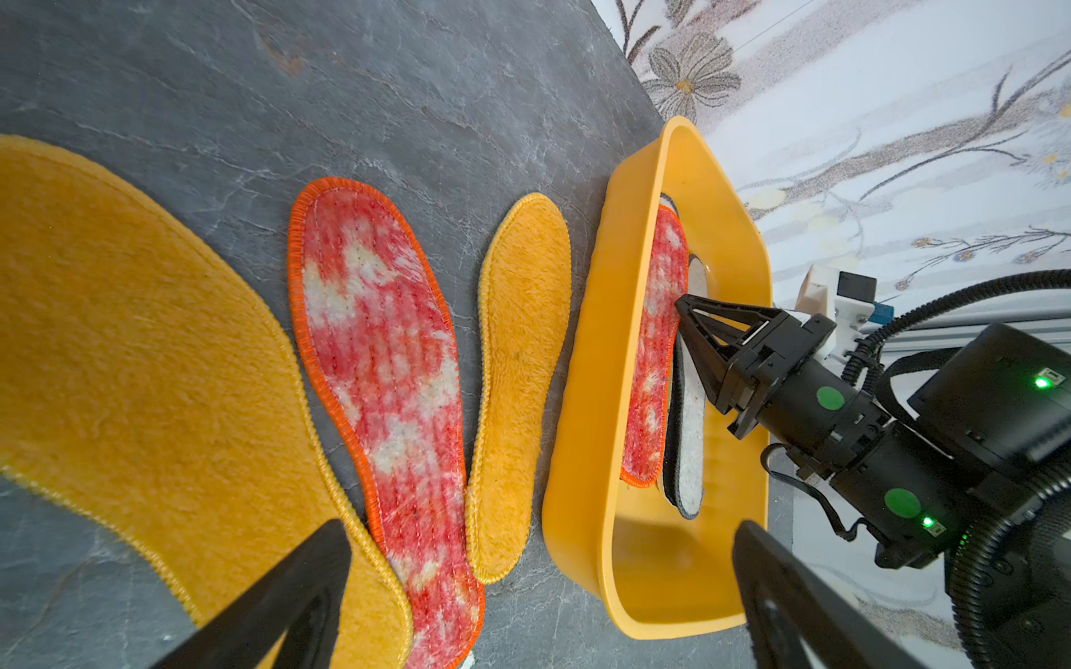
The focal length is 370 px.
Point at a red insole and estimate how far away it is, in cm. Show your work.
Position in the image: (374, 330)
Edges: (322, 179), (477, 635)
Apparent span = √((477 − 322)² + (635 − 179)²) = 482 px
Real span ≈ 23.5 cm
Distance from the camera = focal length × real span ÷ apparent span = 370 × 23.5 ÷ 482 = 18.0 cm
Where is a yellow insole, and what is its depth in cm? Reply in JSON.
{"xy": [158, 430], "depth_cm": 12.9}
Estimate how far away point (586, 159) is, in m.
0.325
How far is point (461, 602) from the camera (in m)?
0.201
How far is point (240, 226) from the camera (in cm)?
15.6
